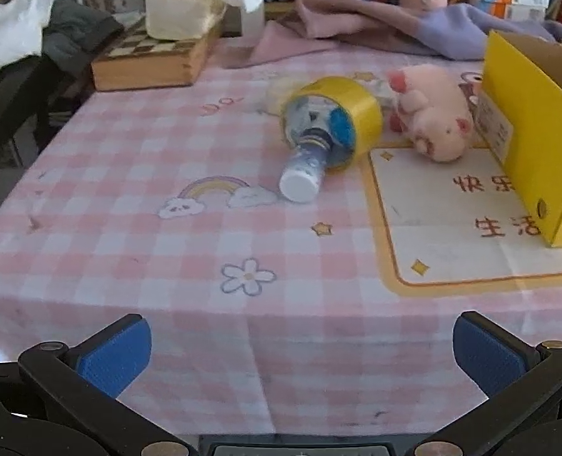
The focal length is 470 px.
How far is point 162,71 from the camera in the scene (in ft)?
1.926

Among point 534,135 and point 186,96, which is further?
point 186,96

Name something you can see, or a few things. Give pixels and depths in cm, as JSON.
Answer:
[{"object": "wooden chess box", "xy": [155, 60], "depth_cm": 57.9}, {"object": "pink plush pig", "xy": [433, 120], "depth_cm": 41.6}, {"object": "small bottle", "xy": [305, 173], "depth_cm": 38.0}, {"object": "yellow tape roll", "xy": [339, 120], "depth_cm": 40.7}]

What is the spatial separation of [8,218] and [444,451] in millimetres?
447

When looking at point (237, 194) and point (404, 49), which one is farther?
point (404, 49)

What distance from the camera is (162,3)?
22.54 inches

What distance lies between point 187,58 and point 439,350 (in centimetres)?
47.0

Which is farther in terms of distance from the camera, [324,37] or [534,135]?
[324,37]

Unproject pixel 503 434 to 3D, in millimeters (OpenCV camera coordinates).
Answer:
(35, 33, 63)

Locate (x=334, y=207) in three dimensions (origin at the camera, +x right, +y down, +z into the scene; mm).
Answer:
(45, -18, 393)

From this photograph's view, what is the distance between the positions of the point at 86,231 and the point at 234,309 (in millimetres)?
160

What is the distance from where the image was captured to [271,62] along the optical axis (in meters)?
0.655

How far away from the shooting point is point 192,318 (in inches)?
12.45

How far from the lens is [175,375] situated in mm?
354

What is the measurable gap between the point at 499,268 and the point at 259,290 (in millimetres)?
182

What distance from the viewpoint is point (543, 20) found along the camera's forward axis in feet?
2.355

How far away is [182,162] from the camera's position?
0.458 meters

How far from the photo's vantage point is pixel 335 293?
1.054 ft
